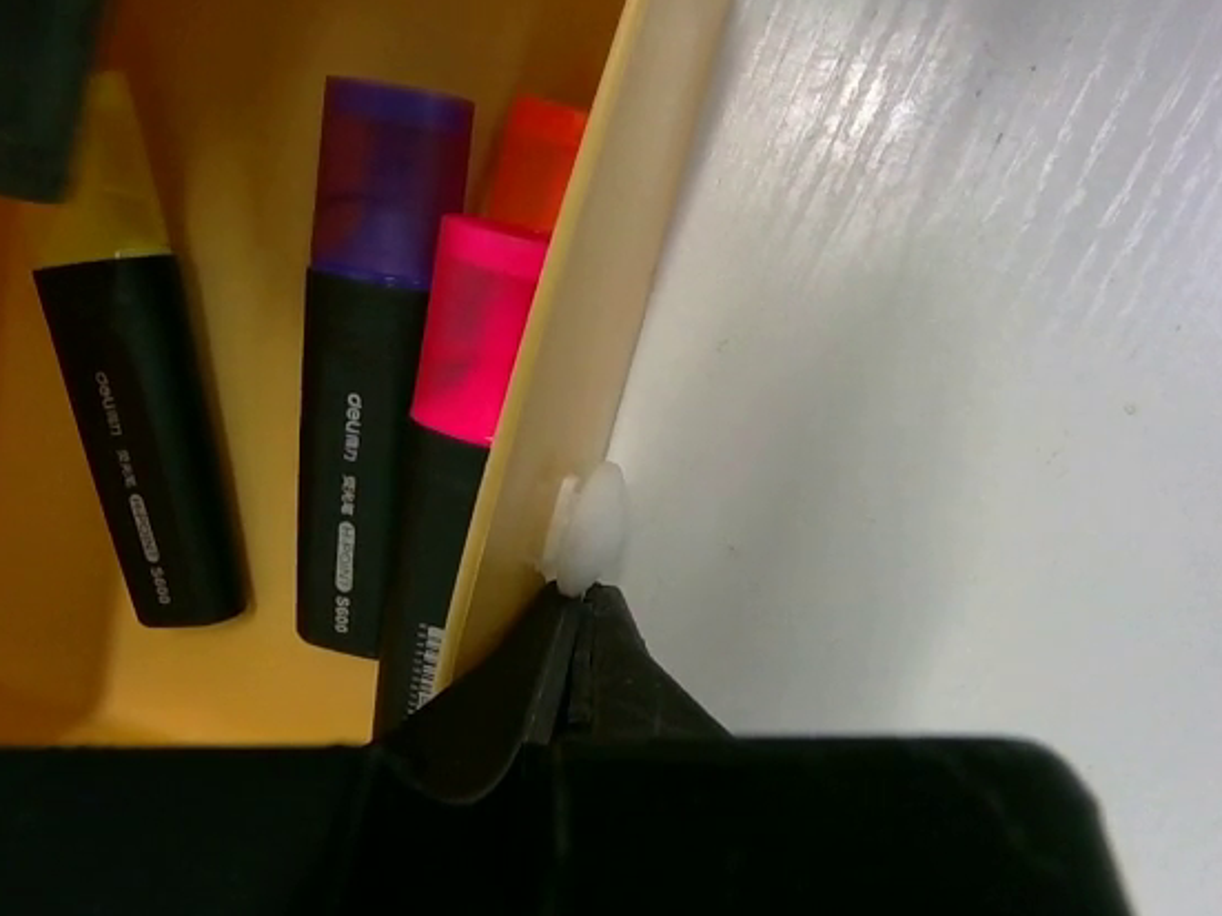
**Tell me the width of the purple cap at x=395, y=143 in the real world.**
2.5 cm

**which one closer to camera, the pink cap at x=489, y=262 or the yellow cap at x=109, y=218?
a) the yellow cap
b) the pink cap**
b) the pink cap

**How much distance lies between the pink cap at x=489, y=262 and the purple cap at x=395, y=143, point to point?
a) 22.9 cm
b) 3.3 cm
c) 12.0 cm
d) 6.2 cm**
b) 3.3 cm

**Give me the depth of the purple cap at x=395, y=143.
a) 5.4 cm
b) 3.3 cm
c) 8.8 cm
d) 14.4 cm**
d) 14.4 cm

